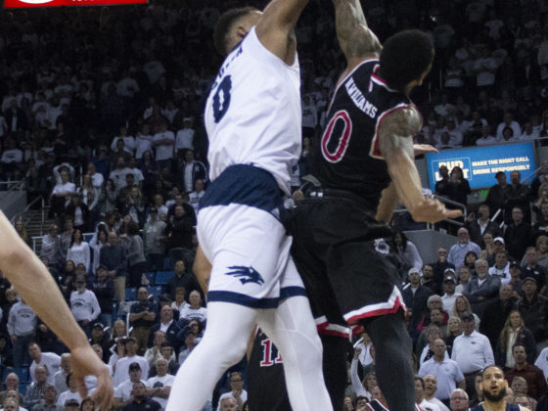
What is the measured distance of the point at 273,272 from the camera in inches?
194

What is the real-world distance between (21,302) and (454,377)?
8231 mm

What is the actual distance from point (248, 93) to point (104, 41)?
2574 centimetres

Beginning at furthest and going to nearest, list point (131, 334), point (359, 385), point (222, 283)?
point (131, 334)
point (359, 385)
point (222, 283)

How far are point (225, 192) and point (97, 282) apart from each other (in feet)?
48.7

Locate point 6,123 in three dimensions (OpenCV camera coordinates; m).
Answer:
(-7.10, -2.17, 27.48)

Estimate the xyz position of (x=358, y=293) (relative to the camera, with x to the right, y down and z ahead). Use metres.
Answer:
(0.40, 0.42, 4.97)

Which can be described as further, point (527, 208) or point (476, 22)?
point (476, 22)

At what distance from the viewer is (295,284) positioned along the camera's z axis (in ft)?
16.5

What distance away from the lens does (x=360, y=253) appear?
16.7ft

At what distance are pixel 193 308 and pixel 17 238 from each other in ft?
46.6

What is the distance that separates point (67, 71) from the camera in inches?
1133

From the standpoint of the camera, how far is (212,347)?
464 centimetres

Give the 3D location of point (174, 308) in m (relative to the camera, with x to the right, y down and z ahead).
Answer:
(-1.70, 1.76, 17.74)

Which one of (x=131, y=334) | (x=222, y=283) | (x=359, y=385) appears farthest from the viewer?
(x=131, y=334)

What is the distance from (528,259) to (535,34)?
33.2 feet

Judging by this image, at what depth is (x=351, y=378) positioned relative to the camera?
14856 millimetres

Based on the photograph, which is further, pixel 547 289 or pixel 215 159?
pixel 547 289

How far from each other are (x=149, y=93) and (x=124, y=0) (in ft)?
8.13

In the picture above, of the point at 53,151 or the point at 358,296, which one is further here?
the point at 53,151

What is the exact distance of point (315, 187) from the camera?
553 cm

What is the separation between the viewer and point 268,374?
5500mm

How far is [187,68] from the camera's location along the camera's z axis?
28.3m
